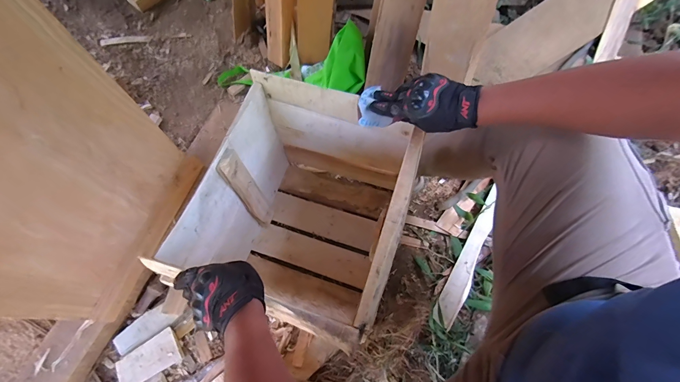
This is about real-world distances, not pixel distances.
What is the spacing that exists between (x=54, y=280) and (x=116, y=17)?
51.25 inches

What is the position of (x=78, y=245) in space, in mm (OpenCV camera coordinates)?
(-532, 111, 620)

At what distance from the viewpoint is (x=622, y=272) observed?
1.345 feet

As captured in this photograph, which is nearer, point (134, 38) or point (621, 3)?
point (621, 3)

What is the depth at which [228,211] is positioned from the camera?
68.0cm

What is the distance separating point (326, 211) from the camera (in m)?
0.909

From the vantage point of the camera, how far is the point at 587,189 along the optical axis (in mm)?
426

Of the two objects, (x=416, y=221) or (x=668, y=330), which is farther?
(x=416, y=221)

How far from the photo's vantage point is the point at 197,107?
1128 millimetres

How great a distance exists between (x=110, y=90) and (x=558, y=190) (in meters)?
0.809

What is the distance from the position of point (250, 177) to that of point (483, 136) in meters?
0.496

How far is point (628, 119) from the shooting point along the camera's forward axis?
1.143 ft

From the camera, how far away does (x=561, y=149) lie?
1.423 ft

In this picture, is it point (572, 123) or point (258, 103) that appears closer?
point (572, 123)

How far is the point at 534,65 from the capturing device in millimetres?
992

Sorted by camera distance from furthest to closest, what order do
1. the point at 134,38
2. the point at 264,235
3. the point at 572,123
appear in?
the point at 134,38 → the point at 264,235 → the point at 572,123

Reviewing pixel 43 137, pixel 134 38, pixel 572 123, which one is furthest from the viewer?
pixel 134 38

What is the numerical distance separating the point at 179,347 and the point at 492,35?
1311mm

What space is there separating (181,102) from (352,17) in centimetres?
78.7

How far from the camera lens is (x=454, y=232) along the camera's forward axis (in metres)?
0.875

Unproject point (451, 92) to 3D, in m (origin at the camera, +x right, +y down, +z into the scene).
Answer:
(0.180, -0.158, 0.489)

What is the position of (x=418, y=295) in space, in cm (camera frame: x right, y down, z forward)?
(20.5, 27.6, 80.2)

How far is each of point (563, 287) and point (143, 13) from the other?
1803 millimetres
